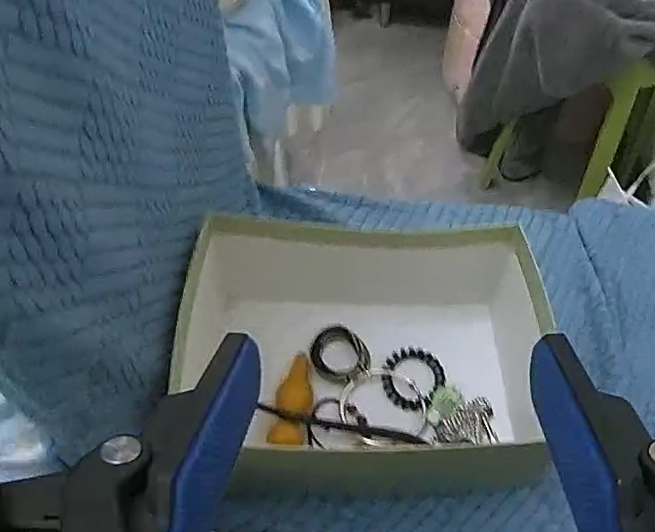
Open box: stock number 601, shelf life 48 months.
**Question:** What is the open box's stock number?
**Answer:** The open box's stock number is 601.

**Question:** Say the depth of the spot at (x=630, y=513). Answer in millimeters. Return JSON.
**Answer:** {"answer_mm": 67}

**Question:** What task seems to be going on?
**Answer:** A gripper seems to be reaching for small accessories in an open box.

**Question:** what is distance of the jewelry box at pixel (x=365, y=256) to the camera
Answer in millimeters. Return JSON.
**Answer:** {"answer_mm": 423}

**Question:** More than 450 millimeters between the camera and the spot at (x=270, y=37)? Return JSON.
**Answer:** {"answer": true}

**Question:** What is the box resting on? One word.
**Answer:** Blanket

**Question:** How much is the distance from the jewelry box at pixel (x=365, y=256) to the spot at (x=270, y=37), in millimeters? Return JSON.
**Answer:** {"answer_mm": 339}

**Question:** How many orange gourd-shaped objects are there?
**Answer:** Just one

